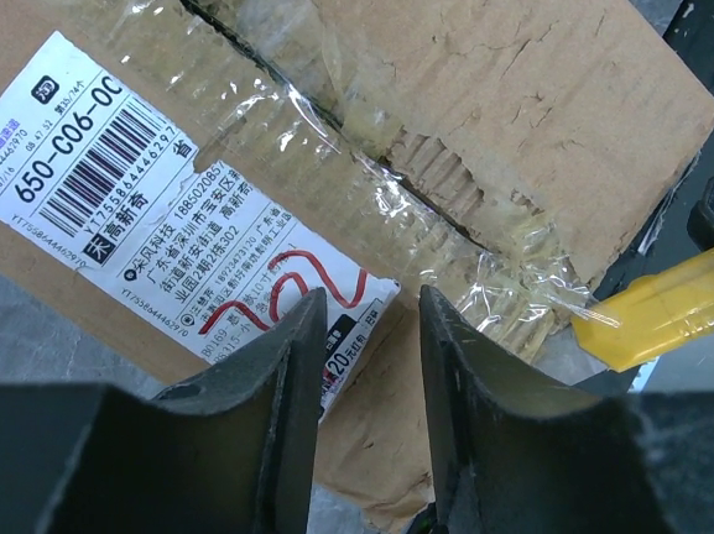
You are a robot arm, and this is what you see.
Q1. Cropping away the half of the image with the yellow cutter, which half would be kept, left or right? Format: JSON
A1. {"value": "left"}

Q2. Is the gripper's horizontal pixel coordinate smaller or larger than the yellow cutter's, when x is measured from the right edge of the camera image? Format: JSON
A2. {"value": "larger"}

